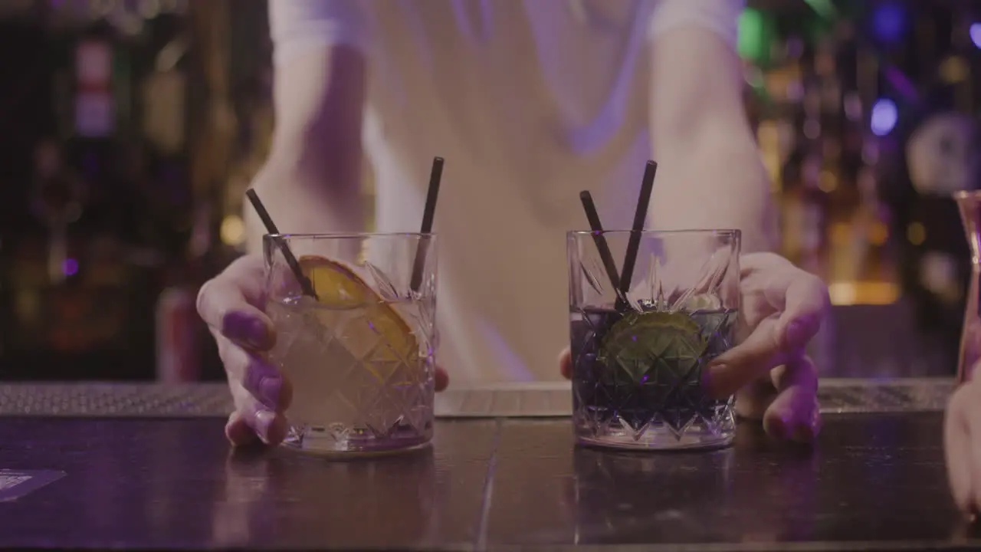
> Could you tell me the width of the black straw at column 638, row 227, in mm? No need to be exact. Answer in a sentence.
I'd put it at 4 millimetres.
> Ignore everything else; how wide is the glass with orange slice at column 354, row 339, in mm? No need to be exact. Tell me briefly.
Somewhere near 77 millimetres.
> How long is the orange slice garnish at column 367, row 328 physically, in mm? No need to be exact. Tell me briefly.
70 millimetres.
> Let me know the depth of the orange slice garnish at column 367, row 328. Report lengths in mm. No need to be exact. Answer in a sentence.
The camera is 742 millimetres from the orange slice garnish at column 367, row 328.
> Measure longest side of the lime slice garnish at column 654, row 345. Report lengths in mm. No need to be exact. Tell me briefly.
Looks like 50 millimetres.
